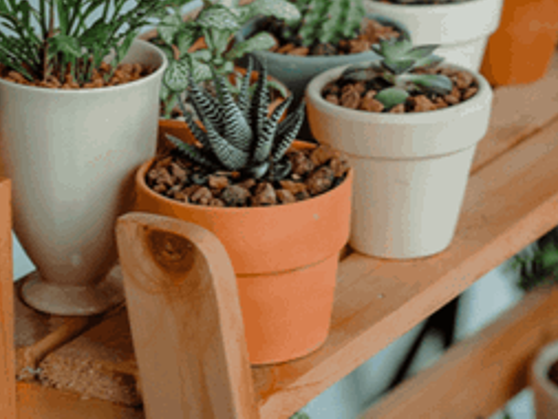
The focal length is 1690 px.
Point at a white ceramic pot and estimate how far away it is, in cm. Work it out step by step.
Position in the image: (73, 177)
Edge pixels: (60, 314), (135, 40)
Span in pixels = sqrt((135 - 60)**2 + (314 - 40)**2) = 284 px
True span ~ 14.9 cm
Distance = focal length * true span / span in pixels = 1690 * 14.9 / 284 = 88.7 cm
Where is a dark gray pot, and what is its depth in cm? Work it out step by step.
Position in the image: (309, 62)
Edge pixels: (265, 69), (409, 38)
Span in pixels = sqrt((409 - 265)**2 + (69 - 38)**2) = 147 px
True span ~ 9.0 cm
Distance = focal length * true span / span in pixels = 1690 * 9.0 / 147 = 103.5 cm
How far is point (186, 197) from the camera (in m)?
0.854
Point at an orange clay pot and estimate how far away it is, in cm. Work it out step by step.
Position in the image: (274, 263)
Edge pixels: (151, 162), (327, 334)
Span in pixels = sqrt((327 - 151)**2 + (334 - 162)**2) = 246 px
True span ~ 12.5 cm
Distance = focal length * true span / span in pixels = 1690 * 12.5 / 246 = 85.9 cm
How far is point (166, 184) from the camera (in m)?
0.872
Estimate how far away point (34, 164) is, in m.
0.886
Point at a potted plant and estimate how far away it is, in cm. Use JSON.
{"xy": [71, 47], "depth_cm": 85.6}
